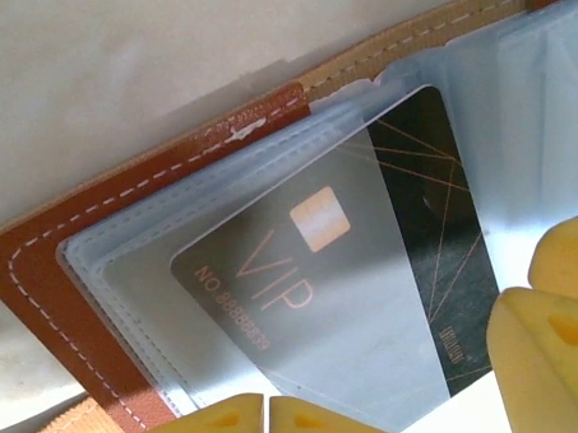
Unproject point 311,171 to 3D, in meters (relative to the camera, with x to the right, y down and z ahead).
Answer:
(0.004, -0.008, 0.085)

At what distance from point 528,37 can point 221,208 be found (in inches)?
2.38

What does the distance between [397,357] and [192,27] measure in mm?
82

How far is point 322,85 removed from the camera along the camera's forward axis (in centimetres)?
8.5

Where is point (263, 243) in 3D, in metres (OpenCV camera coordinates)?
(-0.004, 0.005, 0.087)

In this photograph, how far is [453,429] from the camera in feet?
0.565

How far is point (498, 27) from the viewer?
9.2 cm

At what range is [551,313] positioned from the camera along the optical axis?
73 millimetres

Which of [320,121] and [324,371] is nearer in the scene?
[320,121]

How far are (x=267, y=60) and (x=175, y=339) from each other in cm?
5.0

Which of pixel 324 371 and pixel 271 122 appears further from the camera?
pixel 324 371

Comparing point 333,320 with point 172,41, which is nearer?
point 172,41

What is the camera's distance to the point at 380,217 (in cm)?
9.4

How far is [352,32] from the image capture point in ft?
0.282

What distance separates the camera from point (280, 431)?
0.073 metres

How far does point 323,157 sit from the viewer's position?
0.277ft

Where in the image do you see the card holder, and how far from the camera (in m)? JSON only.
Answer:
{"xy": [56, 310], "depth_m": 0.080}

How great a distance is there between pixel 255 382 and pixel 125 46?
68 millimetres
